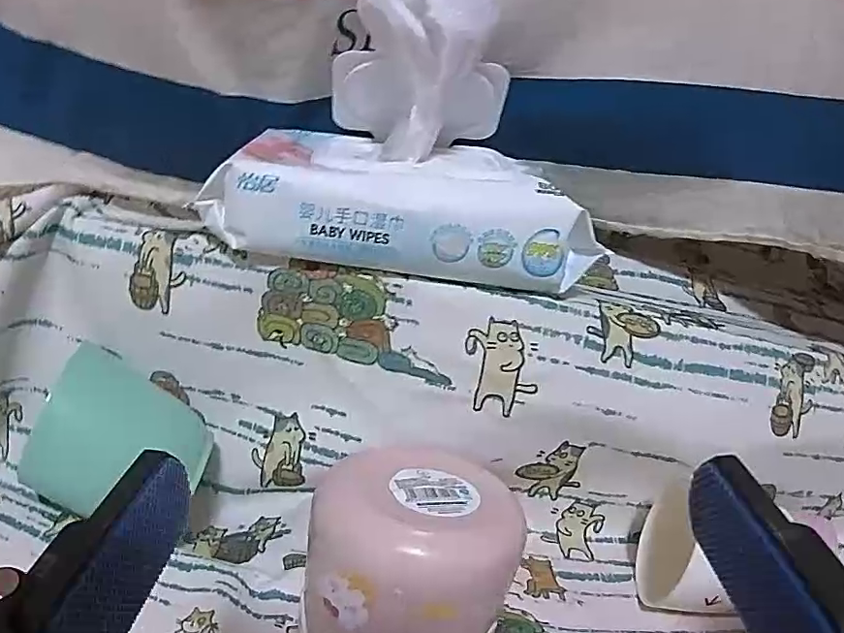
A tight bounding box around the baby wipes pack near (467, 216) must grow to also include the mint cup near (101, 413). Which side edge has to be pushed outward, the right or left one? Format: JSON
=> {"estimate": "left"}
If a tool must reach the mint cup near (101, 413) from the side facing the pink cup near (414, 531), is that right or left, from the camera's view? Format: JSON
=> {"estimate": "right"}
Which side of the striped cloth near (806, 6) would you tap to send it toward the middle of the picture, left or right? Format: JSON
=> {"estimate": "right"}
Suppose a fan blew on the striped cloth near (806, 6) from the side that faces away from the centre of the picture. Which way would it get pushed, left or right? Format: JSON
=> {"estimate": "left"}
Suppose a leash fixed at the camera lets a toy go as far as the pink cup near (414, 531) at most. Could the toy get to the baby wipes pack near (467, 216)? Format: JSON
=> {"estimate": "no"}
